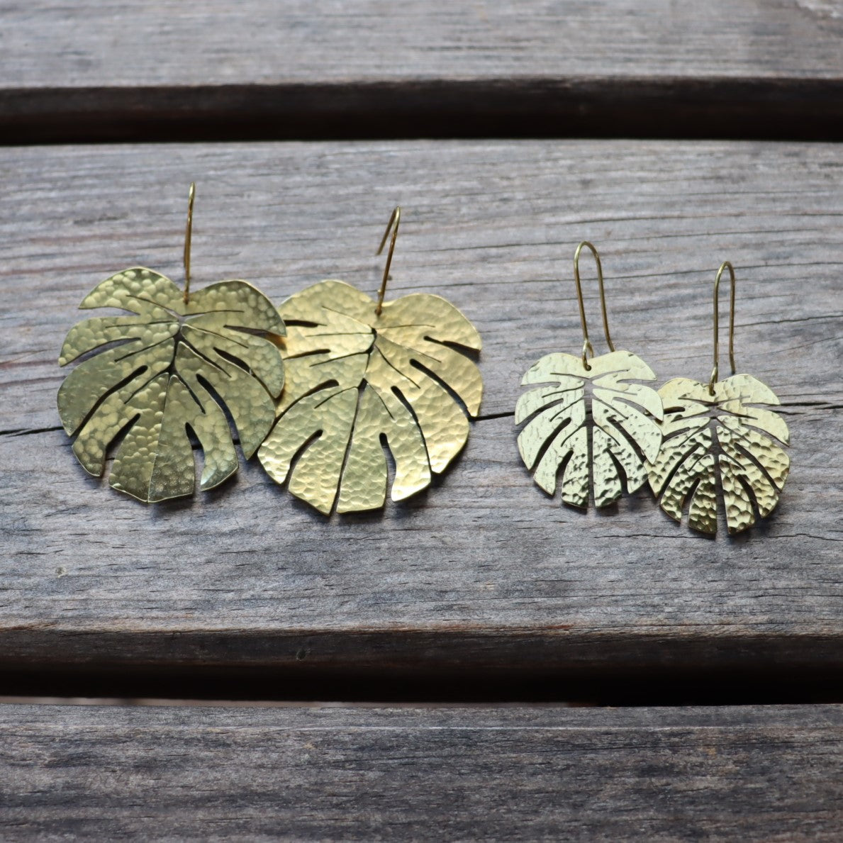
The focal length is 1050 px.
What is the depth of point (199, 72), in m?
0.269
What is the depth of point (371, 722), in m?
0.212
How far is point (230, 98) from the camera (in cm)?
26.7
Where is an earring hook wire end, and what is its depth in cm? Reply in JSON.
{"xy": [388, 254], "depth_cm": 24.2}
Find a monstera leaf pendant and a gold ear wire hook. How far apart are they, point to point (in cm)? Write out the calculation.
Monstera leaf pendant: pixel (369, 393), depth ≈ 23.6 cm
Gold ear wire hook: pixel (717, 325), depth ≈ 23.6 cm
Gap in the image plane ≈ 7.9 cm
Depth gap = 23.6 - 23.6 = 0.0 cm
Straight-line distance = √(gap in the image plane² + depth gap²) = √(7.9² + 0.0²) = 7.9 cm
